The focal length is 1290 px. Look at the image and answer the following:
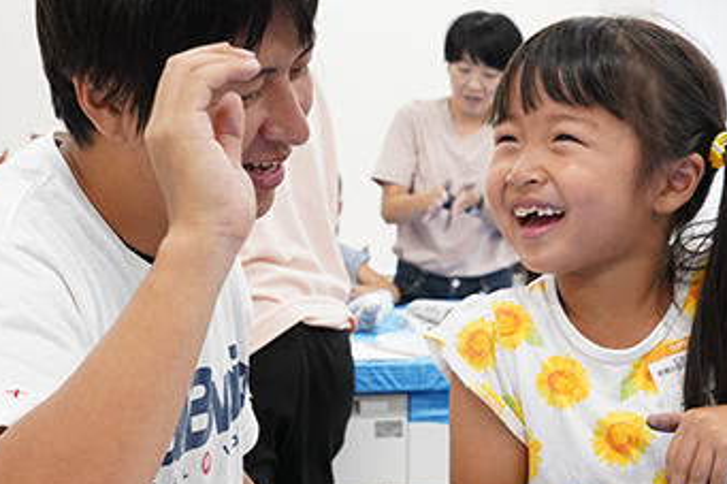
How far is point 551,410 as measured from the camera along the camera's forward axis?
1267 millimetres

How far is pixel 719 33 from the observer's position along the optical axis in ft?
16.0

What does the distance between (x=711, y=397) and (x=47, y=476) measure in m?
0.69

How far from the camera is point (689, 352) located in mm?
1249

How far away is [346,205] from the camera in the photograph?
4158mm

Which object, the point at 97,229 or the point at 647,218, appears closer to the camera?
the point at 97,229

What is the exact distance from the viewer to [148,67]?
970mm

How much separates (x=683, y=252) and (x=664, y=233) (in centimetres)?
3

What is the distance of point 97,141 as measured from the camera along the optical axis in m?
1.03

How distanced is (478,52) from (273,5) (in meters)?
2.40

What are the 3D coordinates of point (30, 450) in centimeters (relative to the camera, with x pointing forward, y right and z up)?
(80, -20, -13)

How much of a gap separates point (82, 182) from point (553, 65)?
1.62 feet

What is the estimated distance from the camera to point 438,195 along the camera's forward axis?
3367mm

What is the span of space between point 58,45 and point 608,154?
56 centimetres

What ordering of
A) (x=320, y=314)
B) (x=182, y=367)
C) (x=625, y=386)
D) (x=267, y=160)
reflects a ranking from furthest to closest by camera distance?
(x=320, y=314) > (x=625, y=386) > (x=267, y=160) > (x=182, y=367)

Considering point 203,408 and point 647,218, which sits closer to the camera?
point 203,408

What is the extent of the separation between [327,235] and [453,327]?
0.80m

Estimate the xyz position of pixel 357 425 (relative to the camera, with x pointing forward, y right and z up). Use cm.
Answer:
(231, -1, -33)

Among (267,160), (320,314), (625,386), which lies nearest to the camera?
(267,160)

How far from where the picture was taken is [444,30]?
420 centimetres

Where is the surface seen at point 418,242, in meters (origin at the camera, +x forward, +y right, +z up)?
(3.51, 0.15, 0.00)

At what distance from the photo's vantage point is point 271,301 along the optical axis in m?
2.05

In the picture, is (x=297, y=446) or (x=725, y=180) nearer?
(x=725, y=180)
